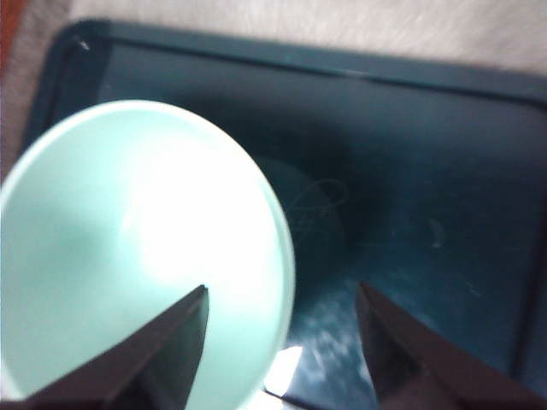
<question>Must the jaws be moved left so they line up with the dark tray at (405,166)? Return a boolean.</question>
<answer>false</answer>
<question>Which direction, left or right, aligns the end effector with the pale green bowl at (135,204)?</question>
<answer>left</answer>
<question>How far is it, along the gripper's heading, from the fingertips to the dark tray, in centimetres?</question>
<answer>5.0</answer>
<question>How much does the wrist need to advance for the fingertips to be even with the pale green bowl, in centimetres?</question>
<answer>6.8</answer>
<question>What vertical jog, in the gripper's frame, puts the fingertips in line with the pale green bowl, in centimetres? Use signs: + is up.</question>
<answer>+0.5</answer>
